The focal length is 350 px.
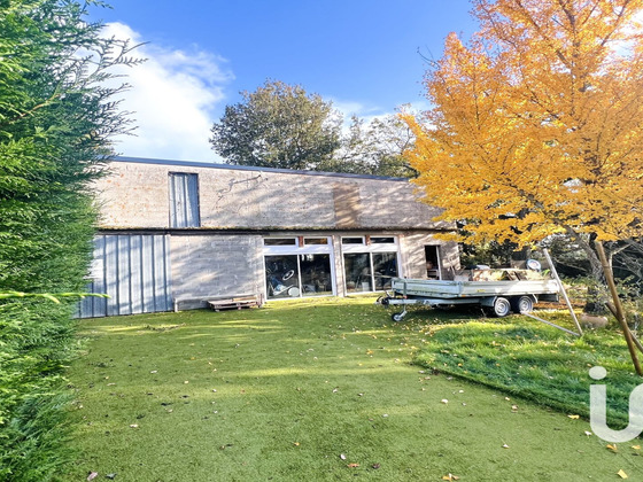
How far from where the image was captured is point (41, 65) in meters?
2.28

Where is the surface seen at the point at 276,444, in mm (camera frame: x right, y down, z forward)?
(-402, 1779, 3037)

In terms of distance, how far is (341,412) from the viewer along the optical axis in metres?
3.69

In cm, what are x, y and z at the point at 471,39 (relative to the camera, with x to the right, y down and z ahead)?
(315, -426, 750)

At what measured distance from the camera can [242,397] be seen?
408cm

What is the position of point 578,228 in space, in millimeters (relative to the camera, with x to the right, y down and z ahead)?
(4105, -195, 5752)

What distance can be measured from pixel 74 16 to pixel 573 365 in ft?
22.9

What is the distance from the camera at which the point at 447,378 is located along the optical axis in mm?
4908

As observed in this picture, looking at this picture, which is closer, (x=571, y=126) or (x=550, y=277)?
(x=571, y=126)

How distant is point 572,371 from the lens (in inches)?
194

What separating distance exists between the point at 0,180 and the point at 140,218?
37.1 feet

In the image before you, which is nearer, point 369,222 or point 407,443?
point 407,443

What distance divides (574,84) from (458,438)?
558 centimetres

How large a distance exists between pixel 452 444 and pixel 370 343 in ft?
12.3

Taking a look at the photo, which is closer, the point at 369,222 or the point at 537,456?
the point at 537,456

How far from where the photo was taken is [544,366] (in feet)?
17.2

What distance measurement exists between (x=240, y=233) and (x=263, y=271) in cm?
171

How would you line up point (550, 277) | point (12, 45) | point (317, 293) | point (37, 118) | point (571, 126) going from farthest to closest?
point (317, 293) → point (550, 277) → point (571, 126) → point (37, 118) → point (12, 45)

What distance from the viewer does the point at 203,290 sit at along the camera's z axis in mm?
12414

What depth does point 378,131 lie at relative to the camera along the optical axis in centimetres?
2463

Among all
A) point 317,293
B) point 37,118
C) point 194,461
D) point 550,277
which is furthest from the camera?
point 317,293

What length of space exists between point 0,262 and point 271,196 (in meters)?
12.4

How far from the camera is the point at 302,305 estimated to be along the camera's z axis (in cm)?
1234
